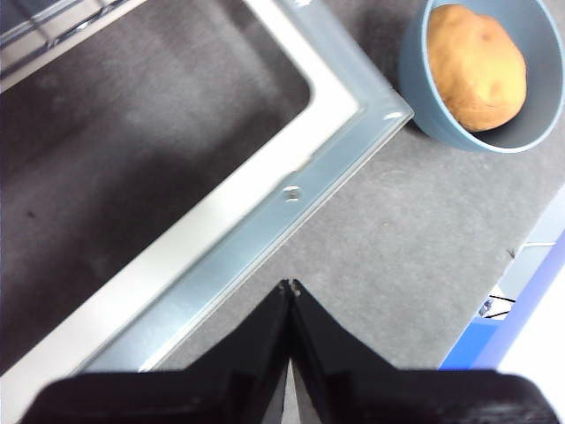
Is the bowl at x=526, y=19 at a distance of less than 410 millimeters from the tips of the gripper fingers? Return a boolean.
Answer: true
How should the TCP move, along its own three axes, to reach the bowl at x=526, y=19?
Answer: 164 millimeters right / 99 millimeters up / 203 millimeters forward
